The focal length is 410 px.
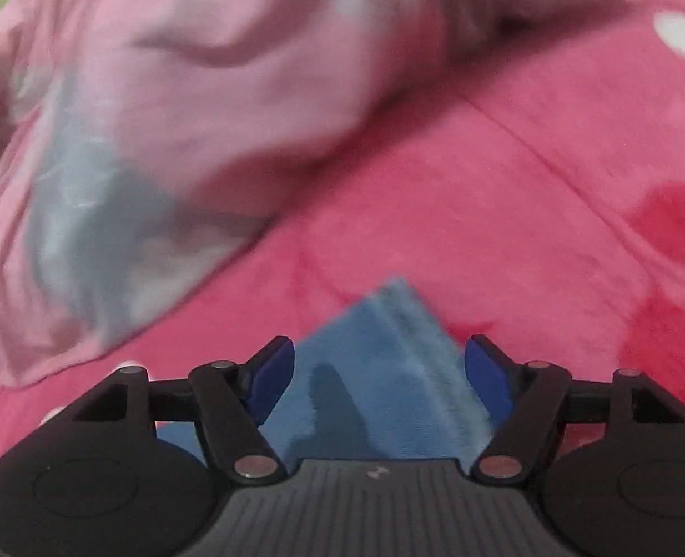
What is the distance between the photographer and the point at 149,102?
19.9 cm

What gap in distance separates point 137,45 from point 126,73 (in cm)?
1.8

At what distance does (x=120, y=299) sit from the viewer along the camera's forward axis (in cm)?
24.9

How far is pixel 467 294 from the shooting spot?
0.548ft

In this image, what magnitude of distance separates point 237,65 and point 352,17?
69mm

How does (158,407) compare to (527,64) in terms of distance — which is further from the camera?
(527,64)

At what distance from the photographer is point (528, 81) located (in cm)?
22.6

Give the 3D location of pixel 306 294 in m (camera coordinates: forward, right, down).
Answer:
(0.208, -0.018, 0.008)

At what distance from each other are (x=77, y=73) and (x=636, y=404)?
1.091ft

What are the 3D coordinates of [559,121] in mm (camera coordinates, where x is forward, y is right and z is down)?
(196, 119, -86)

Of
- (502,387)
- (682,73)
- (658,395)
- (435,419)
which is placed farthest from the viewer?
(682,73)

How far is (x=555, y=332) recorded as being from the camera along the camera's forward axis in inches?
5.46

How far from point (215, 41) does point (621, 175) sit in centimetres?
22.2

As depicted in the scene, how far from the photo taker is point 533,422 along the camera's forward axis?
6.8 cm

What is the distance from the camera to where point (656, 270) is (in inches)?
5.08

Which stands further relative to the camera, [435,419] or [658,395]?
[435,419]

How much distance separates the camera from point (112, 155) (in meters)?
0.204

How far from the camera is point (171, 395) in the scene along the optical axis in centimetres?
8.7

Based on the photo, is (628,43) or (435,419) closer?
(435,419)

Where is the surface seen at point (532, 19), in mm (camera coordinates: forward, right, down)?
(241, 138, -191)

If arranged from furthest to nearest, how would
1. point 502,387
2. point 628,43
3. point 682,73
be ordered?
point 628,43 → point 682,73 → point 502,387

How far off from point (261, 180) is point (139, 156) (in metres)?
0.073

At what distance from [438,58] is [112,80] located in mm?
204
